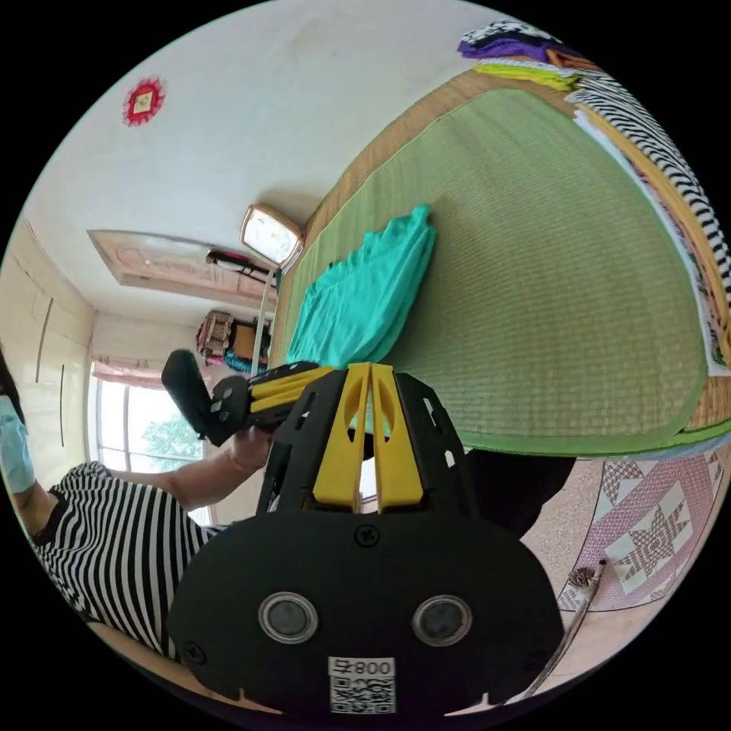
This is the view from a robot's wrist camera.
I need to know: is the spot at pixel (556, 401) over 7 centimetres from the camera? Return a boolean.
True
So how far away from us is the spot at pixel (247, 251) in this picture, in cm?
114.7 centimetres.
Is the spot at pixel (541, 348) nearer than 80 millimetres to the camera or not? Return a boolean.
False
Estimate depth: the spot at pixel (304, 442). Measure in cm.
7.4 centimetres.
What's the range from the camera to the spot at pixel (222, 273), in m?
1.454 metres.
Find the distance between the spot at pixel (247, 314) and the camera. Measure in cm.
216.5 centimetres.
